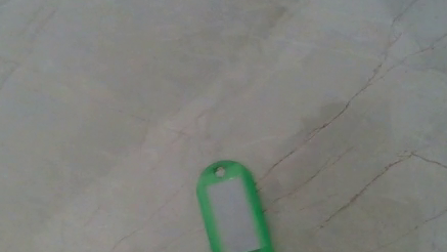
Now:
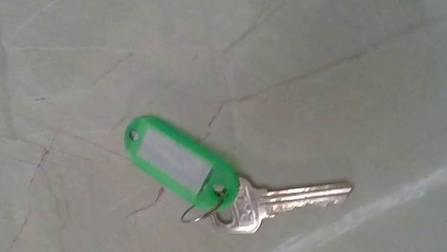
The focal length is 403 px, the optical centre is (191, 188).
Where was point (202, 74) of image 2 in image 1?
out of view
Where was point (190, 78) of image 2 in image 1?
out of view
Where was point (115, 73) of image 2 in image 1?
out of view
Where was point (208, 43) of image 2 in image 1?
out of view
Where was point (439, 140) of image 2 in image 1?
out of view
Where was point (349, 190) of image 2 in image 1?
out of view
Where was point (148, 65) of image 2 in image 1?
out of view
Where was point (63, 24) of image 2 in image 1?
out of view
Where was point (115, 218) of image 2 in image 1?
out of view
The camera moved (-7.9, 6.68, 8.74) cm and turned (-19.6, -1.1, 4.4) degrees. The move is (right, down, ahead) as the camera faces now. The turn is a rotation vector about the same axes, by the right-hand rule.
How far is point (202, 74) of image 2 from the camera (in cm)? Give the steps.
In image 1: out of view, so can't triangulate
Depth by eye ≈ 13.5 cm
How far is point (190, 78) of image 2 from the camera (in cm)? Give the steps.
In image 1: out of view, so can't triangulate
Depth by eye ≈ 13.6 cm
